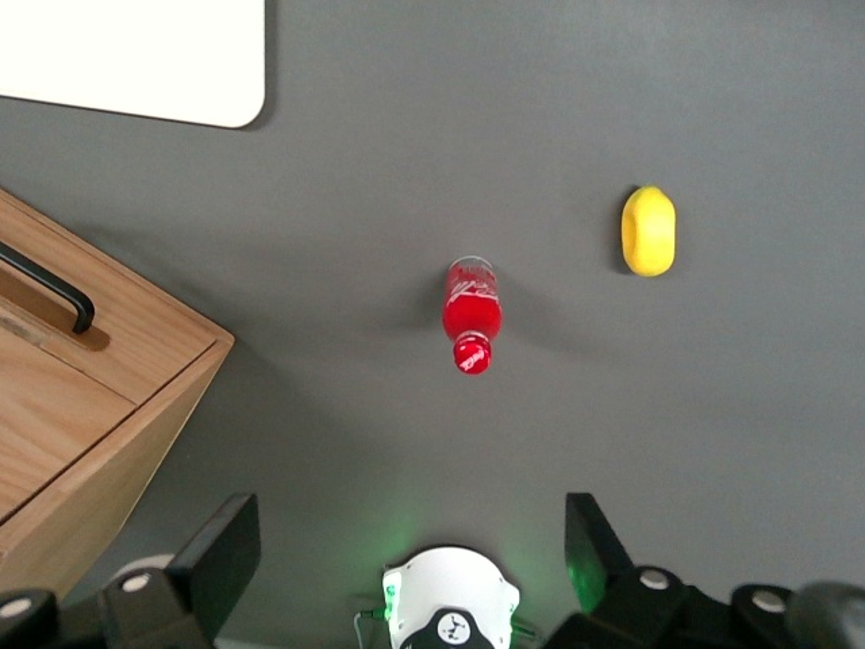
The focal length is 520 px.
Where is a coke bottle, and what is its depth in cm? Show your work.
Position in the image: (472, 315)
Opposite edges: (442, 315), (502, 315)
Apparent size = 502 − 442 = 60 px
Physical size ≈ 5.0 cm
Depth = focal length × physical size ÷ apparent size = 520 × 5.0 ÷ 60 = 43.3 cm
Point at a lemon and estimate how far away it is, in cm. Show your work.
Position in the image: (649, 230)
Opposite edges: (648, 185), (648, 276)
Apparent size = 276 − 185 = 91 px
Physical size ≈ 8.4 cm
Depth = focal length × physical size ÷ apparent size = 520 × 8.4 ÷ 91 = 48.0 cm
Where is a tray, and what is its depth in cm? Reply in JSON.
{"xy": [203, 68], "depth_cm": 47.8}
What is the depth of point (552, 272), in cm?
54.4
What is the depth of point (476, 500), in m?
0.665
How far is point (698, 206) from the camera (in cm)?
51.2
